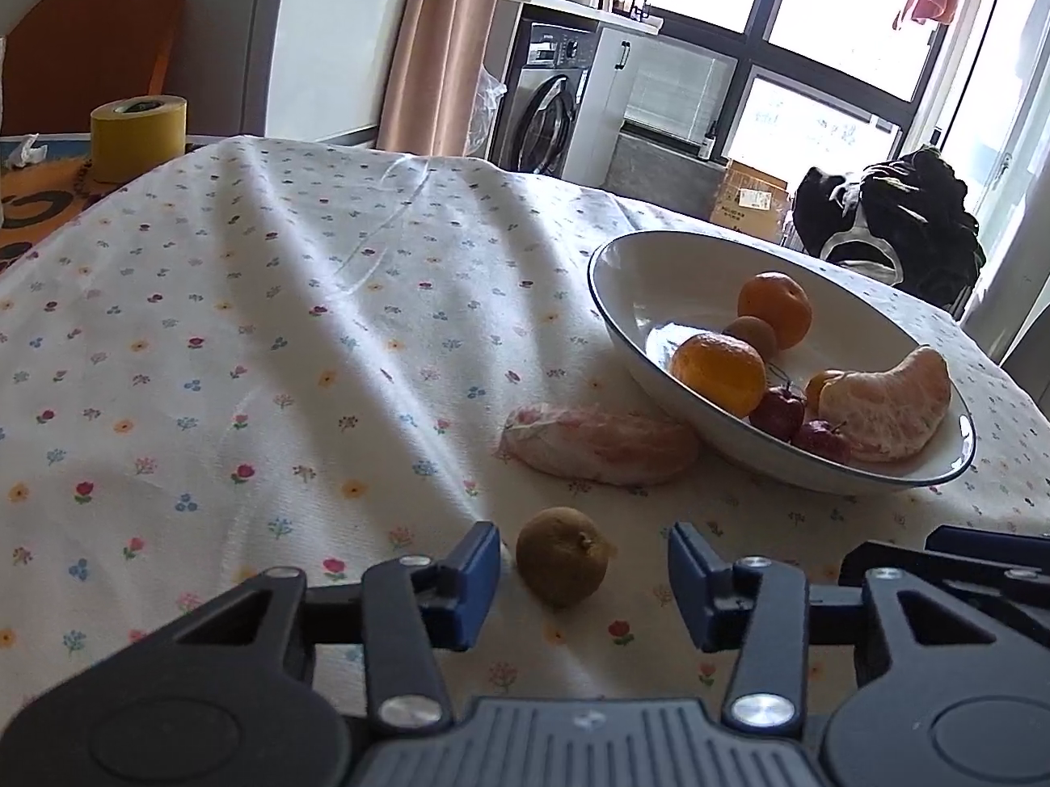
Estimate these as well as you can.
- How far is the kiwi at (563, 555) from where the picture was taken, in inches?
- Close to 6.2 inches.
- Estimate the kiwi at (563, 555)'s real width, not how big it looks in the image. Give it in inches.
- I'd put it at 1.0 inches.
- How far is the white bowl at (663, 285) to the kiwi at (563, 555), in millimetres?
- approx 195 millimetres
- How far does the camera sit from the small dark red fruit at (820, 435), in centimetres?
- Roughly 23.3 centimetres.
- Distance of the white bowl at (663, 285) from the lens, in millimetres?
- That's 317 millimetres.
